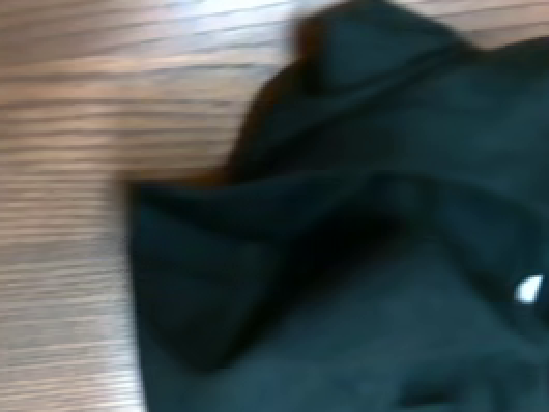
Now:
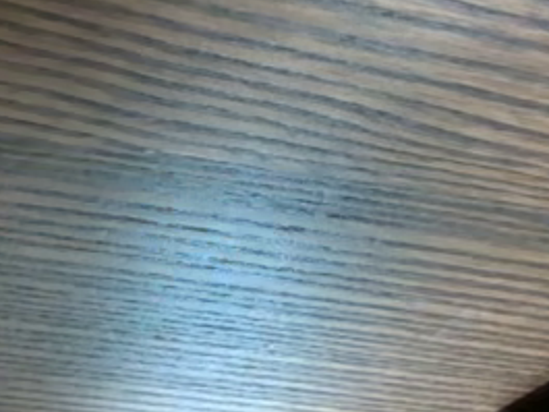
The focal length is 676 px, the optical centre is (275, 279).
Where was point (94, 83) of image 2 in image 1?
[88, 206]
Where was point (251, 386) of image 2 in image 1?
hidden
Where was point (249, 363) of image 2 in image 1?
hidden
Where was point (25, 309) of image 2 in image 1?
[75, 334]
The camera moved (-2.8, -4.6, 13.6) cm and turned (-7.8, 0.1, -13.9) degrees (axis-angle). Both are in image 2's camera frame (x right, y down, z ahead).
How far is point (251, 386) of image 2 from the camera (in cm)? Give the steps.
Same point in image 1: hidden, so can't triangulate
Depth by eye ≈ 18.6 cm
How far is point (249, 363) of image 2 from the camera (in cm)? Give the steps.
Same point in image 1: hidden, so can't triangulate
Depth by eye ≈ 18.1 cm
